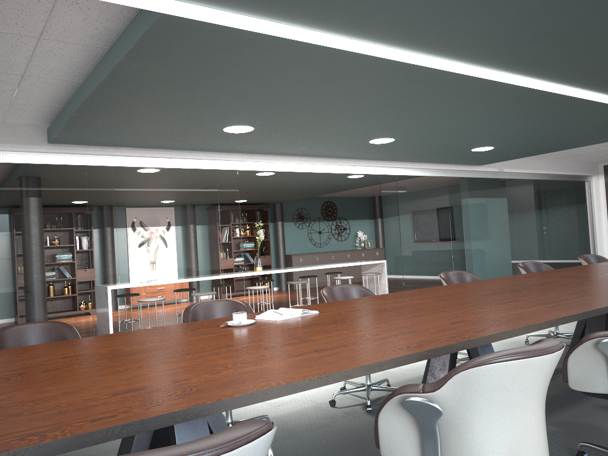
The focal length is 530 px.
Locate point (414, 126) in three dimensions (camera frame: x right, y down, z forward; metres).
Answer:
(0.96, -0.89, 4.61)

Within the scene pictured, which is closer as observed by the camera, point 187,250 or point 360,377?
point 360,377

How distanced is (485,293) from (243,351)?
6.05 feet

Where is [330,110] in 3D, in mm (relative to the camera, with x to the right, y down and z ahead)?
(195, -863, 3877)

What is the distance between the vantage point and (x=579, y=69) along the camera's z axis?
3247mm

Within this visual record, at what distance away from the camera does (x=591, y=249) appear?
952cm

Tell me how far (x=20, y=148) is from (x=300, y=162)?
2.77m

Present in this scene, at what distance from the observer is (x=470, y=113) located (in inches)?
168

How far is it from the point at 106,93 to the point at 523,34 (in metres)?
2.32

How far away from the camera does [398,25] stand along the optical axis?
2393 mm

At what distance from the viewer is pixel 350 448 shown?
2715mm

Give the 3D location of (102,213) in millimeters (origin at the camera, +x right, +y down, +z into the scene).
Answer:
(-1804, -130, 4712)

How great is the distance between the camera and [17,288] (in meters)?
4.30

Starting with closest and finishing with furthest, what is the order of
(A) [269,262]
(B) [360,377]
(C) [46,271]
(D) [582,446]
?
1. (D) [582,446]
2. (B) [360,377]
3. (C) [46,271]
4. (A) [269,262]

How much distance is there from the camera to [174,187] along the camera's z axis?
511 cm

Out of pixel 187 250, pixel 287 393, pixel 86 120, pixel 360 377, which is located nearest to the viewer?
pixel 287 393

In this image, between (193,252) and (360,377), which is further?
(193,252)

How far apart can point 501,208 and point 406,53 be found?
5.92 meters

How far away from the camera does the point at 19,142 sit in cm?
429

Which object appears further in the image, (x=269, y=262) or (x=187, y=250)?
(x=269, y=262)

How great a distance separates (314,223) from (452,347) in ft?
37.7

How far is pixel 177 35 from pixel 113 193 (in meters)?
2.75

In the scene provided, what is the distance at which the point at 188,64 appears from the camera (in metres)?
2.73
